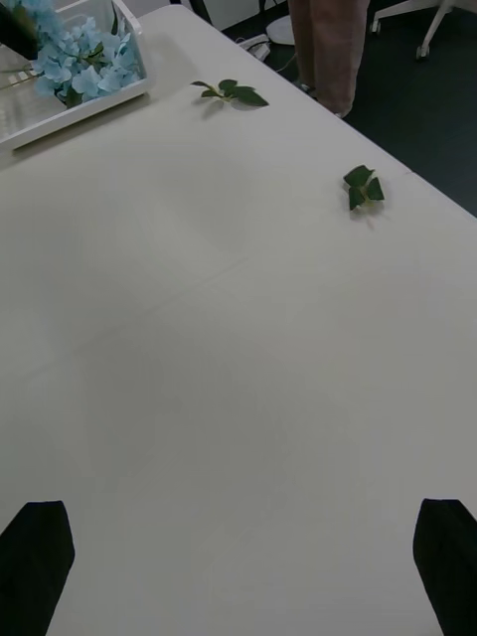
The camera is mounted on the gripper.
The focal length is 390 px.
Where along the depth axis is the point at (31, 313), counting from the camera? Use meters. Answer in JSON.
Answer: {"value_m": 0.554}
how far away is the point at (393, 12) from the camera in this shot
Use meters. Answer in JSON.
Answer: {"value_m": 2.164}
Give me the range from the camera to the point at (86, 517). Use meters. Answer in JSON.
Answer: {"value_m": 0.397}
